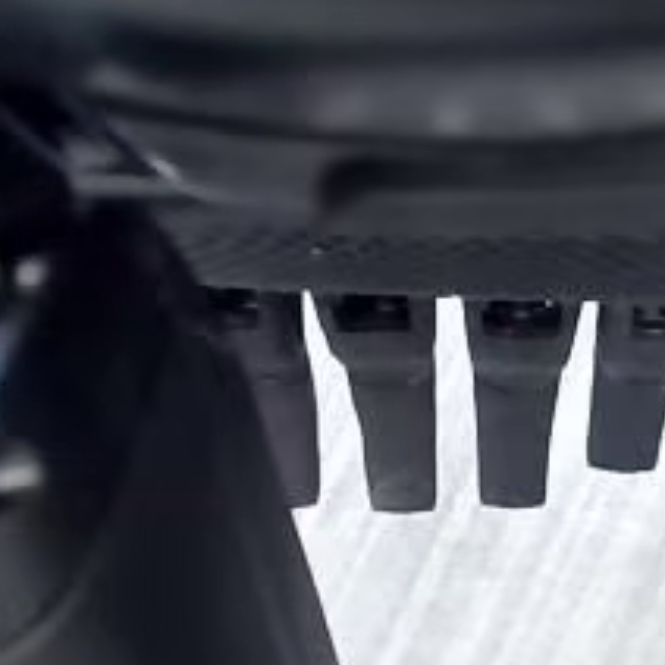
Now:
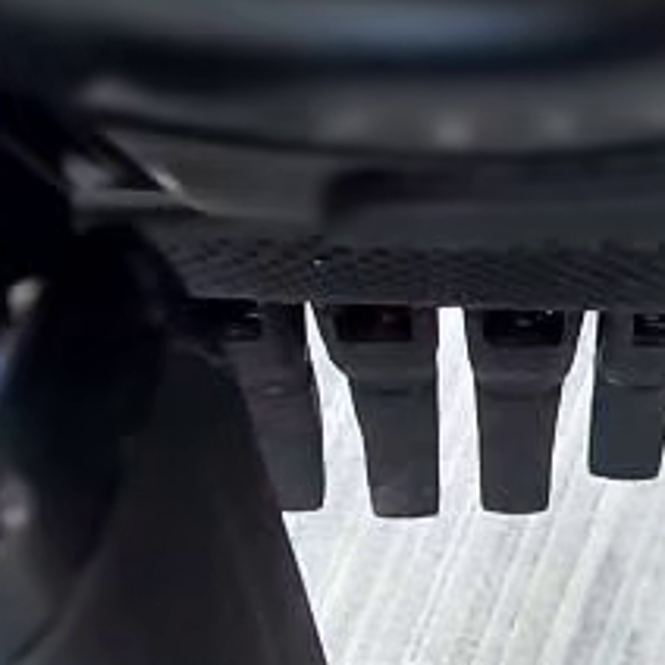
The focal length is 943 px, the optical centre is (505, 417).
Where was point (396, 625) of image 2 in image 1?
out of view
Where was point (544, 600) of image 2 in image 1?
out of view
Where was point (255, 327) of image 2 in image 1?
on the gripper
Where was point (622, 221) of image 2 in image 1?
on the gripper
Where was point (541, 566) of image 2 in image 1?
out of view
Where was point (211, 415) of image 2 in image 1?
on the gripper
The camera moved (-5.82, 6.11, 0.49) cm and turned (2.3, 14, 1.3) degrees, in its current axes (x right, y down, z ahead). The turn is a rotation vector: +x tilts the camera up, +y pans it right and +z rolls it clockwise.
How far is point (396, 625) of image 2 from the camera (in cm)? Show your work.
Match in image 1: out of view, so can't triangulate
Estimated depth: about 62.3 cm
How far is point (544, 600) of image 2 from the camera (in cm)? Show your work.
Match in image 1: out of view, so can't triangulate
Estimated depth: about 60.6 cm
